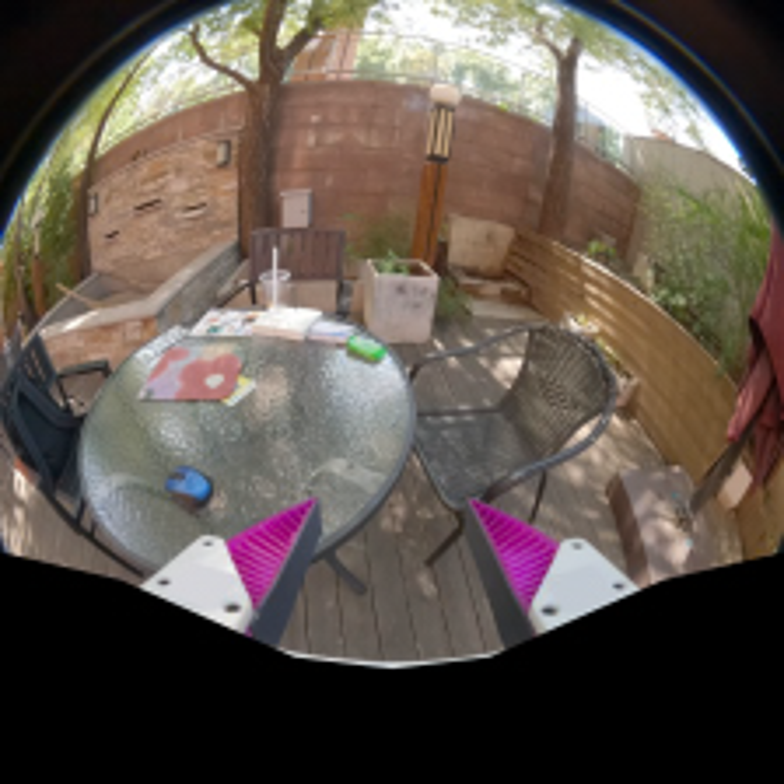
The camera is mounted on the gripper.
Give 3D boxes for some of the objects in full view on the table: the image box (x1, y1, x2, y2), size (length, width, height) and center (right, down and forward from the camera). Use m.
- blue computer mouse: [164, 466, 214, 508], [0.078, 0.049, 0.033], [-0.302, 0.146, 0.365] m

